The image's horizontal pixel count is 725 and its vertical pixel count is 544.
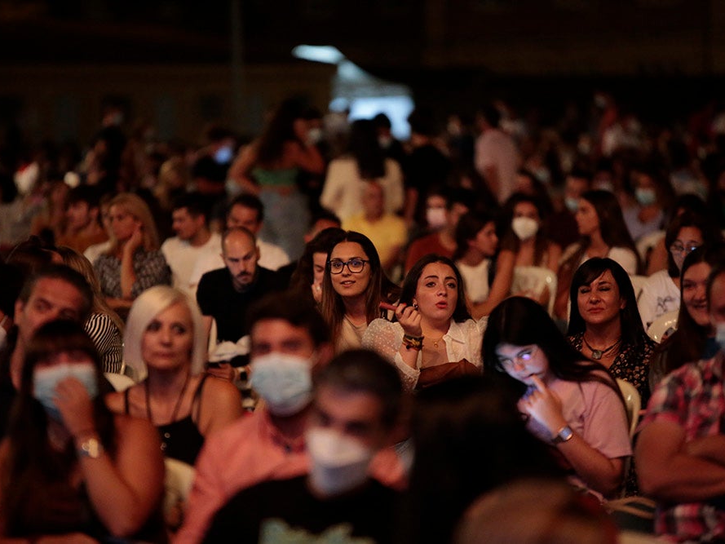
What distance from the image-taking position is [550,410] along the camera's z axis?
8896mm

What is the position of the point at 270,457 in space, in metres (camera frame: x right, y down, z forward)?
(-0.29, 0.58, 7.60)

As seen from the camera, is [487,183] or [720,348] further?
[487,183]

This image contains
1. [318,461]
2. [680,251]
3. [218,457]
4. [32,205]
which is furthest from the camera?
[32,205]

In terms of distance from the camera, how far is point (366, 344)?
11386mm

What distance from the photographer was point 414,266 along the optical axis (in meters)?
12.1

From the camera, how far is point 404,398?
22.6ft

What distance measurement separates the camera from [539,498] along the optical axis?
17.8 feet

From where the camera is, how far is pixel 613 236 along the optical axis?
54.2 ft

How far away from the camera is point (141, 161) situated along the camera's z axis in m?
30.8

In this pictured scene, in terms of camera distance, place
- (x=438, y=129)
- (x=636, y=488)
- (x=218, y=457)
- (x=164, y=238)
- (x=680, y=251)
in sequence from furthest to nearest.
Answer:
1. (x=438, y=129)
2. (x=164, y=238)
3. (x=680, y=251)
4. (x=636, y=488)
5. (x=218, y=457)

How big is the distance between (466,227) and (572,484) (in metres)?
7.62

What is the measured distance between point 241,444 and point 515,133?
29442 mm

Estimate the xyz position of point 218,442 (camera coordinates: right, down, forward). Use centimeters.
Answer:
(-47, 55, 781)

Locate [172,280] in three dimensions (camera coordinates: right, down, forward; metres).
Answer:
(-1.39, 0.07, 17.70)

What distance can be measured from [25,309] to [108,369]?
3214mm

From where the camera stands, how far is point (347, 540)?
21.9ft

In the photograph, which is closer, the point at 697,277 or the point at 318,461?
the point at 318,461

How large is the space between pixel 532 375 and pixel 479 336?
99.7 inches

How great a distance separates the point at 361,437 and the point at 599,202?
10.3 m

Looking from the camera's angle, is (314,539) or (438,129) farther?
(438,129)

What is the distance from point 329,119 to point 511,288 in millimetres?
26306

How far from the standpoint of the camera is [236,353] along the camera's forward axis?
13.2m
